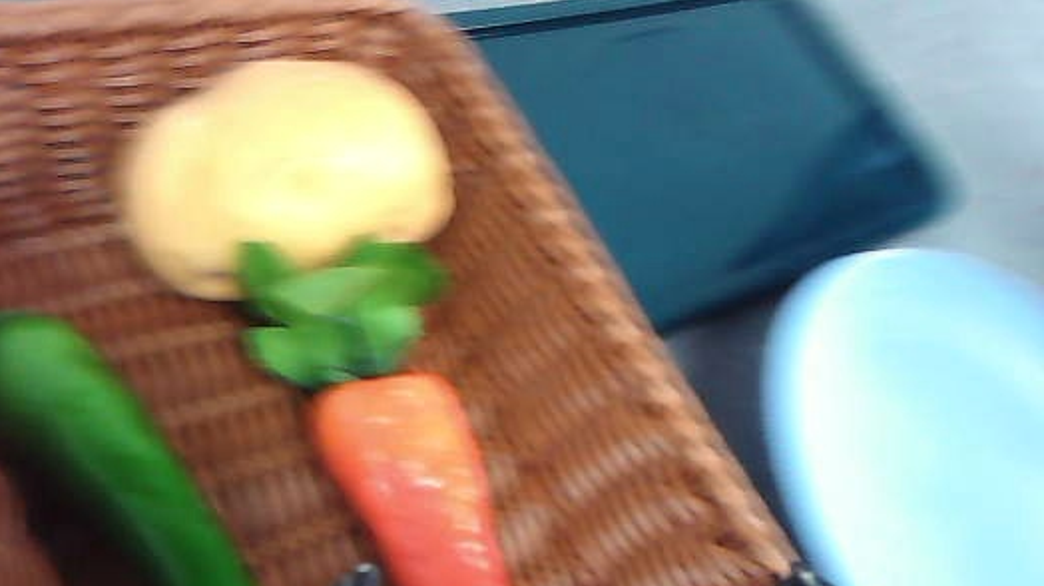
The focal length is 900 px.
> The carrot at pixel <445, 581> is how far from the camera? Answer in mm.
236 millimetres
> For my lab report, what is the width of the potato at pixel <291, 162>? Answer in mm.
59 millimetres
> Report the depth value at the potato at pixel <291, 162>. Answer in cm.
24.1 centimetres
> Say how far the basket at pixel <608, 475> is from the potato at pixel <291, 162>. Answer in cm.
12.5 centimetres
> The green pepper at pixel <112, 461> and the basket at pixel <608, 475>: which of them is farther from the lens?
the basket
